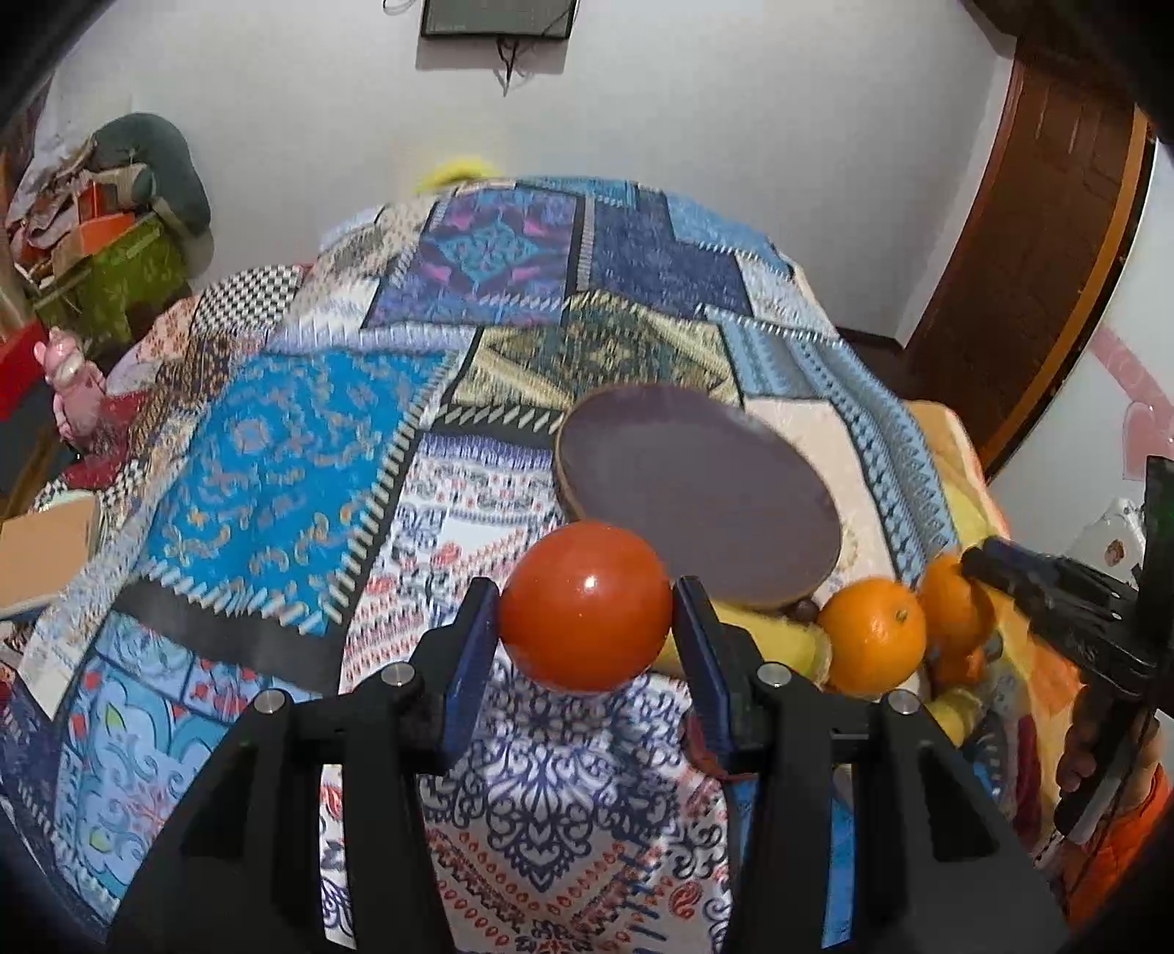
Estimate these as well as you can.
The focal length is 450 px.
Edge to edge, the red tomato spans 42 mm.
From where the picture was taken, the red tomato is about 100 mm away.
